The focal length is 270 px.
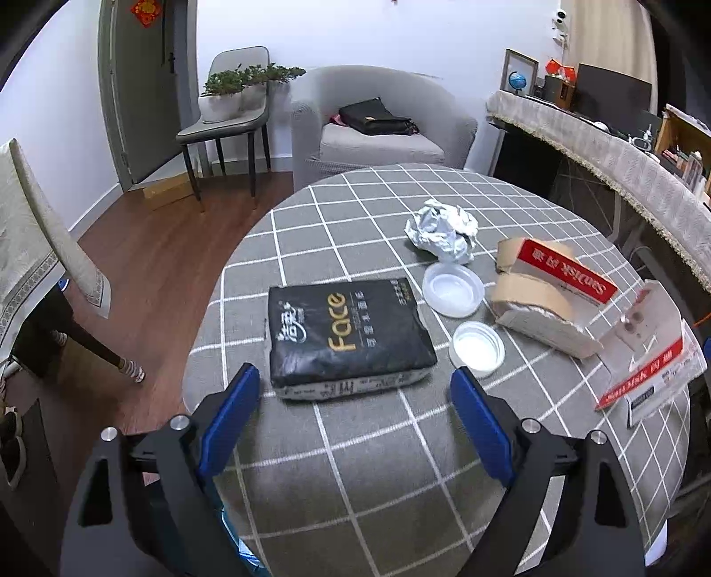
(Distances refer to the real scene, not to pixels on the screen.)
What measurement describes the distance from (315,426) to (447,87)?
1.706 meters

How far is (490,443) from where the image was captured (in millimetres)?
71

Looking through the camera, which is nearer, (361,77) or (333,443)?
(333,443)

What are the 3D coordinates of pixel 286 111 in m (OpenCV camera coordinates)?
(-0.375, -1.035, 1.265)

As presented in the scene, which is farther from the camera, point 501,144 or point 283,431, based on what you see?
point 501,144

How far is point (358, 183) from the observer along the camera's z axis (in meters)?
0.271

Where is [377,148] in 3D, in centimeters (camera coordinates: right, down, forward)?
(9.1, -53.1, 89.7)

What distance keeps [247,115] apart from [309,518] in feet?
4.681

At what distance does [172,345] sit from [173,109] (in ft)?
8.102

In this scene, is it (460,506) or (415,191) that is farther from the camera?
(415,191)

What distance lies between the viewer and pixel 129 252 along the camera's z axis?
980mm

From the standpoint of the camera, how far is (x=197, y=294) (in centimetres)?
83.2

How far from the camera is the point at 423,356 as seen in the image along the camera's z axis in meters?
0.114

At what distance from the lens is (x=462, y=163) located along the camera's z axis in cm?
93.7

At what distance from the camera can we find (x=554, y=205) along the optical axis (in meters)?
0.311

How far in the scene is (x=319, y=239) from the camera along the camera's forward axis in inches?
7.90

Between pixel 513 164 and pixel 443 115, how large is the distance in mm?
615
